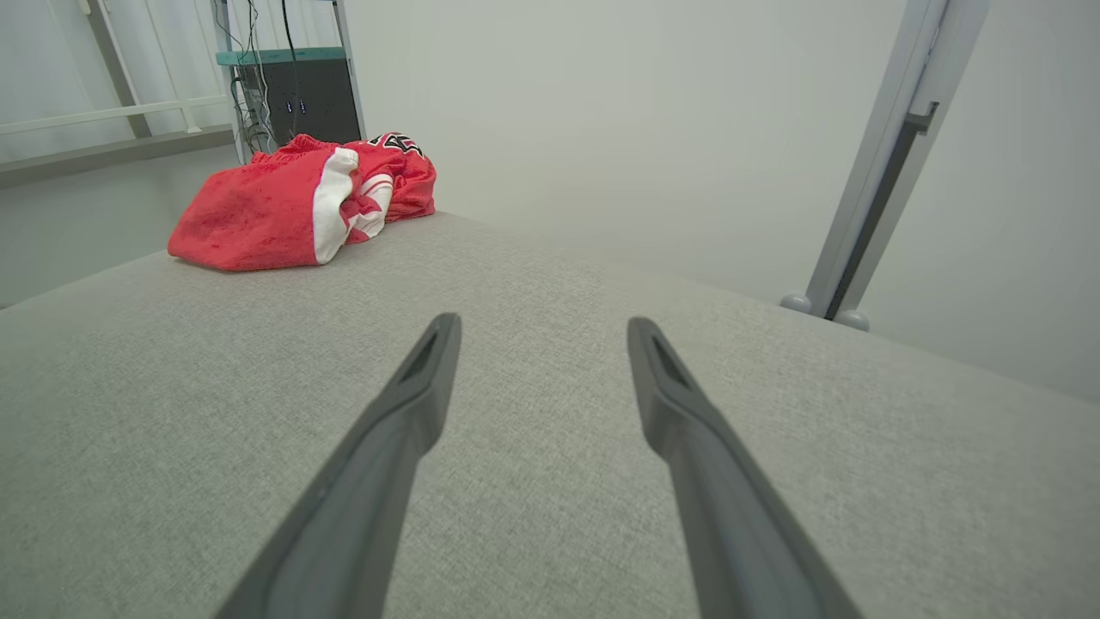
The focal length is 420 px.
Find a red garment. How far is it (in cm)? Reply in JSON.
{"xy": [314, 196], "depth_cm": 34.4}
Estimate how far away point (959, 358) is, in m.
0.50
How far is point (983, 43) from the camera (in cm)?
38.1
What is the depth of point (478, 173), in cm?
83.4
